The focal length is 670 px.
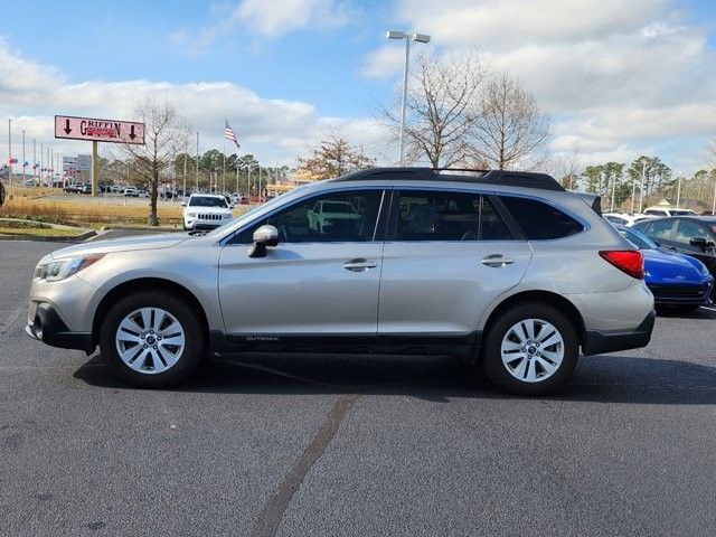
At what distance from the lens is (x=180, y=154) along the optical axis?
37.0 meters

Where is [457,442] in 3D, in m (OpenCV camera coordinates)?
(0.66, 1.16, 4.50)

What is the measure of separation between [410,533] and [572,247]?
3126mm

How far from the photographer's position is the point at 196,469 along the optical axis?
12.9 feet

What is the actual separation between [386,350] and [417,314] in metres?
0.39

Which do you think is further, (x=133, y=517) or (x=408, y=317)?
(x=408, y=317)

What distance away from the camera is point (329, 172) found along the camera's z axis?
33.8m

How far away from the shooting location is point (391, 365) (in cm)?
661

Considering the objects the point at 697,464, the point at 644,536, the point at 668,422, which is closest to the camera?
the point at 644,536

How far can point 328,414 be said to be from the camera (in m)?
5.00

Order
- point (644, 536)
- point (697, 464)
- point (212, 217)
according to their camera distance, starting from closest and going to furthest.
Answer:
1. point (644, 536)
2. point (697, 464)
3. point (212, 217)

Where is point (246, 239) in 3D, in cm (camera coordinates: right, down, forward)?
(-89, -23, 541)

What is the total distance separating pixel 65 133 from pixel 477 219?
52.3 m

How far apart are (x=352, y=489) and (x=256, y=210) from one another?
2.62 meters

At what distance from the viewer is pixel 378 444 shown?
442cm

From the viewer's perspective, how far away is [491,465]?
4.14 meters

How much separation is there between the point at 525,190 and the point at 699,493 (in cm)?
277

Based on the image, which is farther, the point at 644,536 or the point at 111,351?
the point at 111,351

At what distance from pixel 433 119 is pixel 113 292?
21018 mm

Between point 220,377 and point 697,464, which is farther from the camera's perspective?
point 220,377

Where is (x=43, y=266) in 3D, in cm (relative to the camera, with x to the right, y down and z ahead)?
(-261, -1, 558)

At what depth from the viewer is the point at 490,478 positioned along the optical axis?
13.0ft

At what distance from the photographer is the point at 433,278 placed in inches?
212
